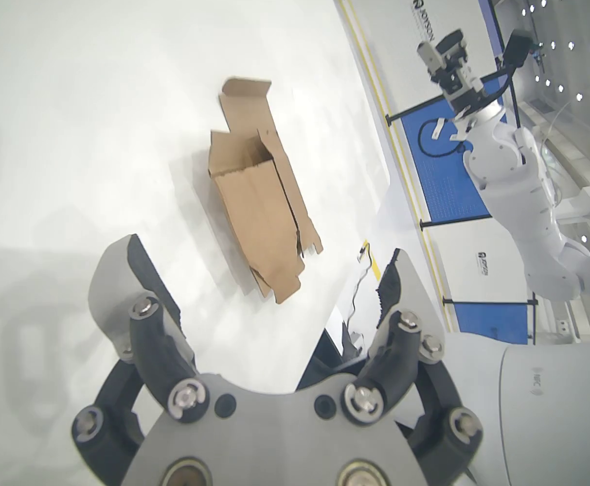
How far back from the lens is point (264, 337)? 25.1cm
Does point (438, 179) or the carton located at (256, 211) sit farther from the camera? Point (438, 179)
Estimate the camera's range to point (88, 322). 13.3cm
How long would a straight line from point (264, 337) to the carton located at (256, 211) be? 13.7cm
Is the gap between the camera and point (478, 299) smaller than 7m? Yes
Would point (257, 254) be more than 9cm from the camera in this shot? Yes
